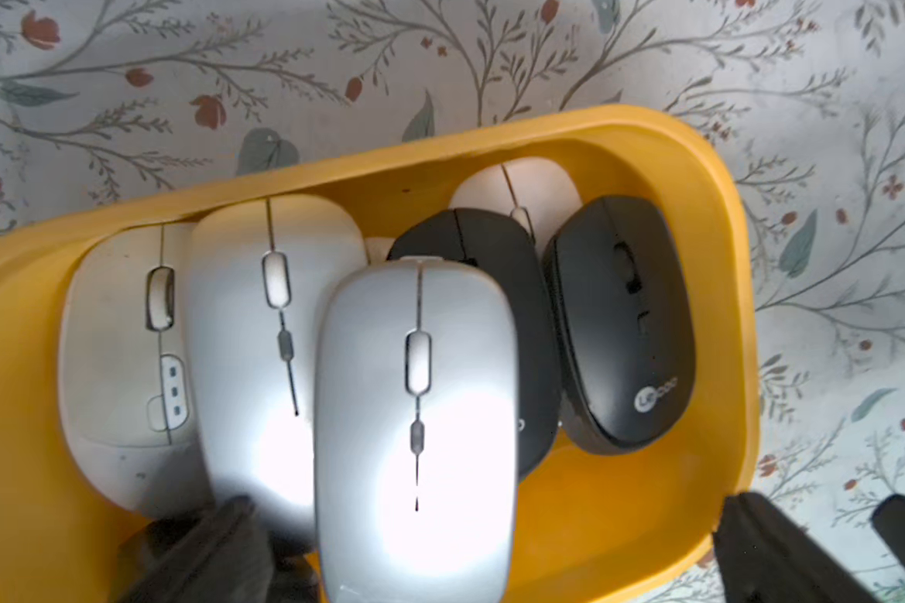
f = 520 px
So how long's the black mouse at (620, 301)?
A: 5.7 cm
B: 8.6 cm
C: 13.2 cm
B: 8.6 cm
